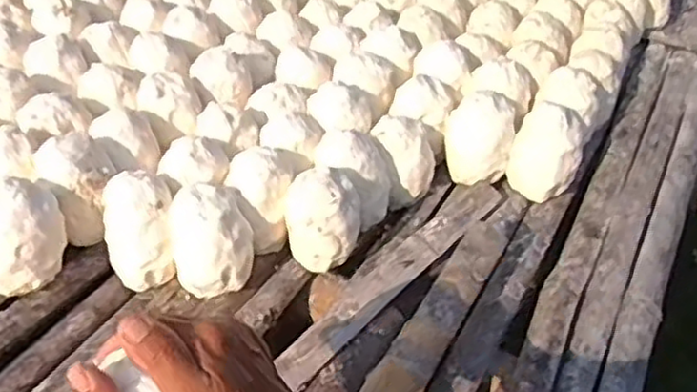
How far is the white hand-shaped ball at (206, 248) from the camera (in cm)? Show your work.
Opposite edges: (209, 184), (209, 298)
Real span ~ 12.0 cm
Span in the image = 298 - 184 = 114 px
Focal length ~ 710 px
Distance = focal length * real span / span in the image = 710 * 12.0 / 114 = 74.7 cm
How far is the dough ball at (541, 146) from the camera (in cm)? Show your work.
Opposite edges: (566, 106), (529, 200)
Real span ~ 12.4 cm
Span in the image = sqrt((566 - 529)**2 + (200 - 106)**2) = 101 px
Distance = focal length * real span / span in the image = 710 * 12.4 / 101 = 87.2 cm
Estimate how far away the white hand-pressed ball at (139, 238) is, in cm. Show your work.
Opposite edges: (135, 170), (142, 291)
Real span ~ 12.7 cm
Span in the image = sqrt((142 - 135)**2 + (291 - 170)**2) = 121 px
Distance = focal length * real span / span in the image = 710 * 12.7 / 121 = 74.5 cm
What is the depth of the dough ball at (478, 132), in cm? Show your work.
Opposite edges: (483, 90), (482, 182)
Real span ~ 11.5 cm
Span in the image = sqrt((483 - 482)**2 + (182 - 90)**2) = 92 px
Distance = focal length * real span / span in the image = 710 * 11.5 / 92 = 88.8 cm
